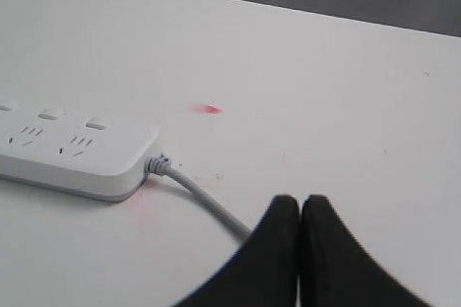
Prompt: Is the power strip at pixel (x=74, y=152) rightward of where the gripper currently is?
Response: No

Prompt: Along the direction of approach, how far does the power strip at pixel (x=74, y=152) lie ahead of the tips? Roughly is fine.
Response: 23 cm

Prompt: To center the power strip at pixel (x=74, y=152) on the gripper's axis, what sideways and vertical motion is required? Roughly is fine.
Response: Left by 16 cm, down by 8 cm

